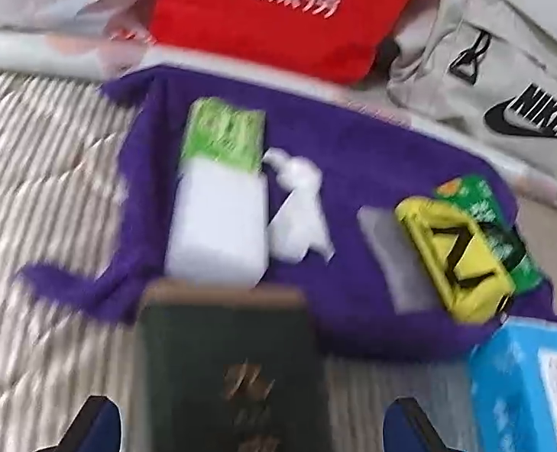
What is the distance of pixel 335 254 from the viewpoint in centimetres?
32.3

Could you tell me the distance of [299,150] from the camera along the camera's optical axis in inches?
15.23

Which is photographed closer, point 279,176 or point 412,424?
point 412,424

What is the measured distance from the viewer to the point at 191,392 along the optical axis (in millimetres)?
172

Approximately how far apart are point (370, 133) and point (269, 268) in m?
0.185

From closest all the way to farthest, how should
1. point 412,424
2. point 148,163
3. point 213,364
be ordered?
point 412,424
point 213,364
point 148,163

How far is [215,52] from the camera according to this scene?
0.439 metres

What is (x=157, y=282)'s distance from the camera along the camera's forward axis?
0.200 meters

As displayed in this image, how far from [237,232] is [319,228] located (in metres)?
0.075

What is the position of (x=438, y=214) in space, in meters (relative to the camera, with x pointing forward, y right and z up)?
(0.363, 0.129, 0.011)

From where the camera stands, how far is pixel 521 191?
0.508 meters

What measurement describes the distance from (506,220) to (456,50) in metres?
0.190

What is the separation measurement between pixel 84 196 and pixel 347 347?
19.3 cm

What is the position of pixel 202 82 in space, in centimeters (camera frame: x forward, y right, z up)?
(35.3, -5.8, 11.3)

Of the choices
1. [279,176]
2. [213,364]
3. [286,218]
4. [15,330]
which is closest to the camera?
[213,364]

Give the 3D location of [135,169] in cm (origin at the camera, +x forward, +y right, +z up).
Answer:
(27.4, -8.5, 3.6)

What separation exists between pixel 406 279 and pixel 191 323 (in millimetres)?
189

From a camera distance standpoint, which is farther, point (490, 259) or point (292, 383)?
point (490, 259)

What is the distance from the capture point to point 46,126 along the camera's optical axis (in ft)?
1.044

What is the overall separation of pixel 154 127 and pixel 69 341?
0.152 meters

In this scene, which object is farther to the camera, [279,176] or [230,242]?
[279,176]

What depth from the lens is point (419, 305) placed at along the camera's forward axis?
1.049 feet

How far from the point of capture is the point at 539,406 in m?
0.242
